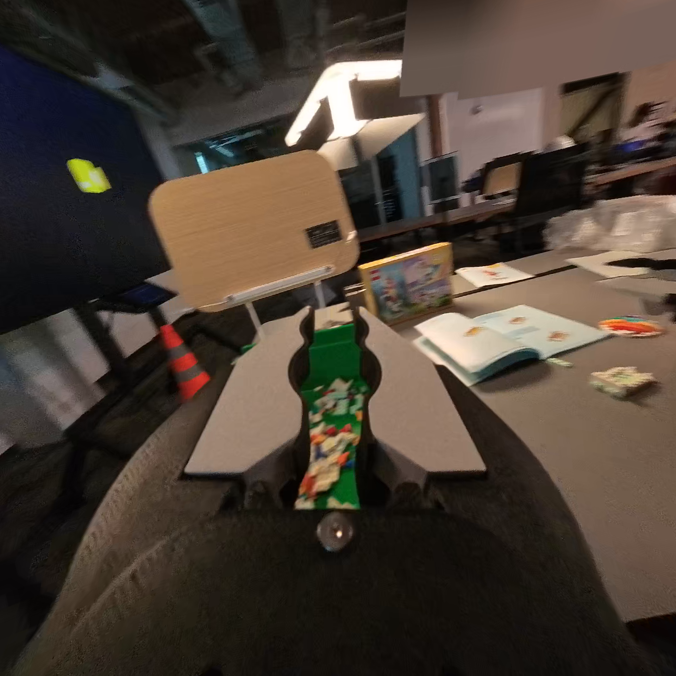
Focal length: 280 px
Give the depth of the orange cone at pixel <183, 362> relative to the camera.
About 141.2 cm.
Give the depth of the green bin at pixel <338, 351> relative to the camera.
About 45.1 cm.
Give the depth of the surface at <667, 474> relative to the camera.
About 24.5 cm.
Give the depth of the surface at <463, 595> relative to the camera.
About 4.3 cm.
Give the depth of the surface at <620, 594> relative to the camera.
About 18.8 cm.
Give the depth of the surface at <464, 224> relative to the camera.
About 292.4 cm.
